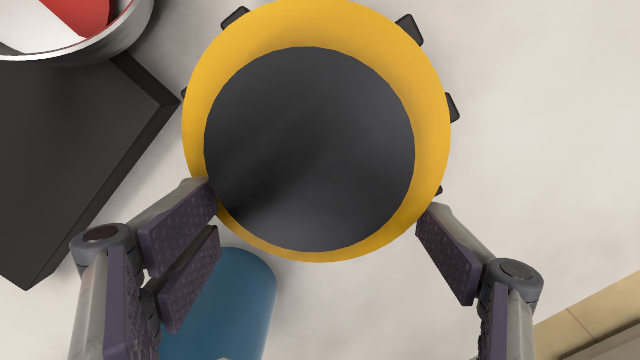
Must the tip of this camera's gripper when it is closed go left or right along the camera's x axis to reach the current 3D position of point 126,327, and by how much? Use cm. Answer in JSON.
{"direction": "left", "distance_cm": 3.6}

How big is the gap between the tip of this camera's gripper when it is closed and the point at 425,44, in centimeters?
13.2

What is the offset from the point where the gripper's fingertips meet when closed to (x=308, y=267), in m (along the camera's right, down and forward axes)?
(-0.008, 0.052, 0.108)

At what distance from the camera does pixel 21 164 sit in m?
0.196

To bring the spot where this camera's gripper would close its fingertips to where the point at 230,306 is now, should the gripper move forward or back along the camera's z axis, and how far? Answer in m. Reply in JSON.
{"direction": "forward", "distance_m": 0.050}

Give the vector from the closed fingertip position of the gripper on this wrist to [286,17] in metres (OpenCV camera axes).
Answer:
(-0.011, -0.083, -0.026)

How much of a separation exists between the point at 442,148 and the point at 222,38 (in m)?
0.099

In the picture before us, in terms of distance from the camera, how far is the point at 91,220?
23.4 centimetres

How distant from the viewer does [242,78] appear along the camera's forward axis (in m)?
0.097

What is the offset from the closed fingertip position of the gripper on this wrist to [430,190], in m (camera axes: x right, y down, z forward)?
(0.050, -0.017, -0.007)

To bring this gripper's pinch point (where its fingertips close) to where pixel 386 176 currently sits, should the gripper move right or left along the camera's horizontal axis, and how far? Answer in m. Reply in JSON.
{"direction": "right", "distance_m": 0.026}

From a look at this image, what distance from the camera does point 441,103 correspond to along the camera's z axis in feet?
0.364

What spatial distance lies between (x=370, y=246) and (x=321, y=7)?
10.4 cm

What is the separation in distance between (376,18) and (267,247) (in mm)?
111

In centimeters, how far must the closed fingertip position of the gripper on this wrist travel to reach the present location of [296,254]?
2.1

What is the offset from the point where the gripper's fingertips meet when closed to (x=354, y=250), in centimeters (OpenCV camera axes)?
(1.8, 1.3, 0.7)

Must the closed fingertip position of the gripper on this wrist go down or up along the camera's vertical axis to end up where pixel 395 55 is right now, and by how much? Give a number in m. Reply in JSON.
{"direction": "up", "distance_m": 0.069}

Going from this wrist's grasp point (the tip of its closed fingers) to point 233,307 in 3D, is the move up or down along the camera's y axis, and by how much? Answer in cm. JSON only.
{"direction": "down", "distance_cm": 6.1}

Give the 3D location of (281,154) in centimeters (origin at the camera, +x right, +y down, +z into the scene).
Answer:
(-1.5, -1.0, 10.6)

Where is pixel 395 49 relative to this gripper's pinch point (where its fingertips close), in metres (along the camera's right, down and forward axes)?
(0.030, -0.071, -0.025)
